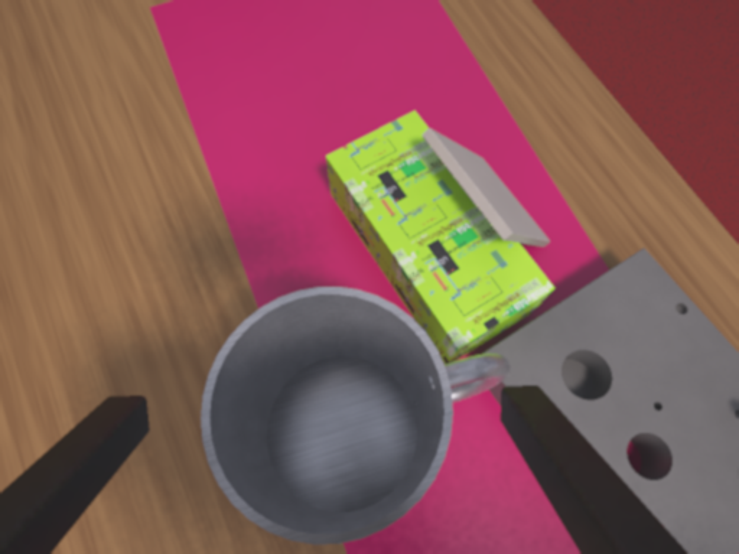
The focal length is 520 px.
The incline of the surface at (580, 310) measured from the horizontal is 0°.
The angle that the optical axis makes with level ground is 69°.
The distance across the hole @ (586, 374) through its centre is 3 cm.
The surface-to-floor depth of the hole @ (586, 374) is 2 cm.
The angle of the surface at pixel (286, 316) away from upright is 0°.
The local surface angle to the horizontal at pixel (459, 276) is 0°.
